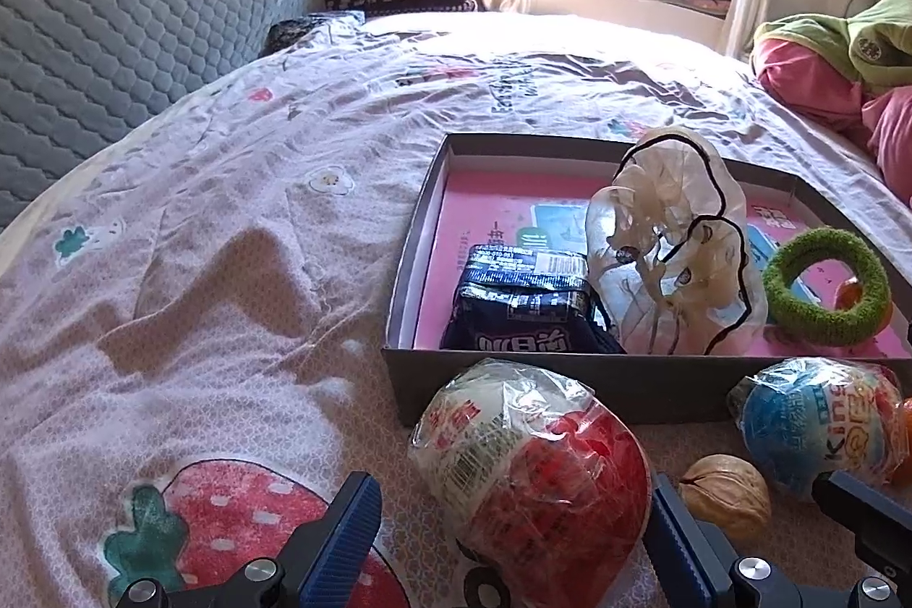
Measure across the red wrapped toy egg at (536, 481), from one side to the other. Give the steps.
True size ≈ 4.8 cm
Edges: (471, 548), (608, 409)
Size in the image = √((608 - 471)² + (548 - 409)²) = 195 px
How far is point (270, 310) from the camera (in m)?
0.201
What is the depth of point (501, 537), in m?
0.097
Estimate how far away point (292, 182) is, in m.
0.264
